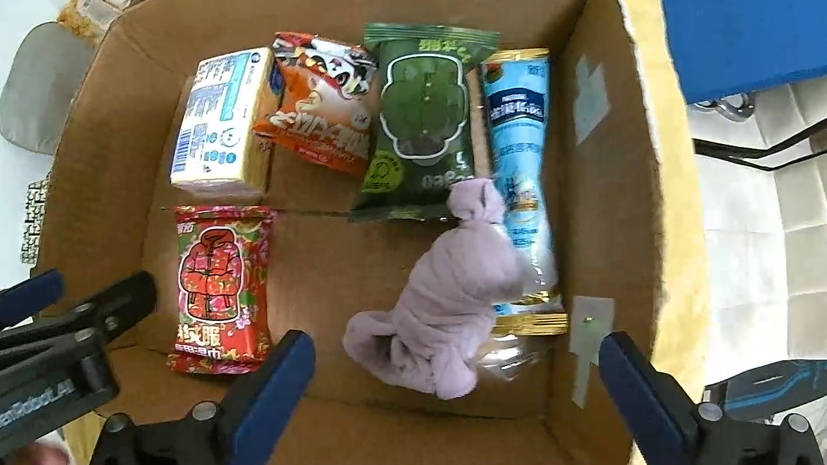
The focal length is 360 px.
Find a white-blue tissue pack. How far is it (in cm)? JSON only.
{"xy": [221, 122], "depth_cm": 17.5}
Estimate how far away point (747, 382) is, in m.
0.727
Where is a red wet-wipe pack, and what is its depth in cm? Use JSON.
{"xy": [221, 286], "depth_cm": 18.1}
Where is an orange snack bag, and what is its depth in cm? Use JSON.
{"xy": [321, 105], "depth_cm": 18.1}
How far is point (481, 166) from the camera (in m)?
0.215
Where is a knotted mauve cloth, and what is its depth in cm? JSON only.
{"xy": [452, 304], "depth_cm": 15.7}
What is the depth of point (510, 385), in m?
0.197
